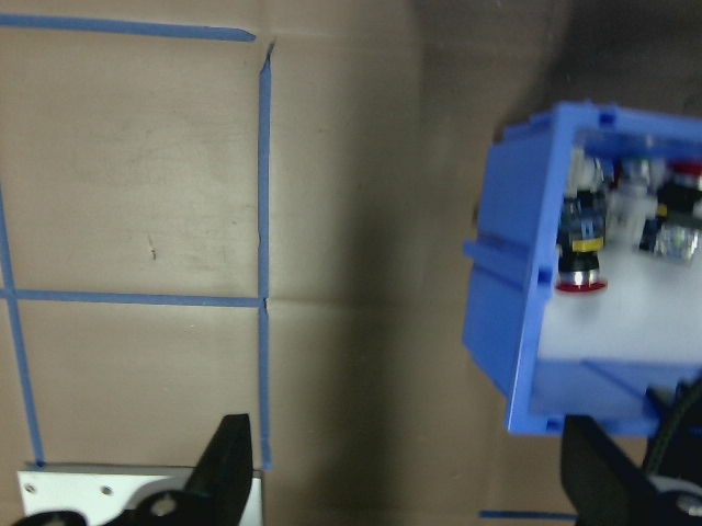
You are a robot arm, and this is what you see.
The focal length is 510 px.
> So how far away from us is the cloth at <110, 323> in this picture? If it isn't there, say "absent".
absent
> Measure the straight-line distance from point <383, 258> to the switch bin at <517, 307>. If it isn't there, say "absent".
Around 170 millimetres
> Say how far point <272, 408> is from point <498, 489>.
Around 261 millimetres
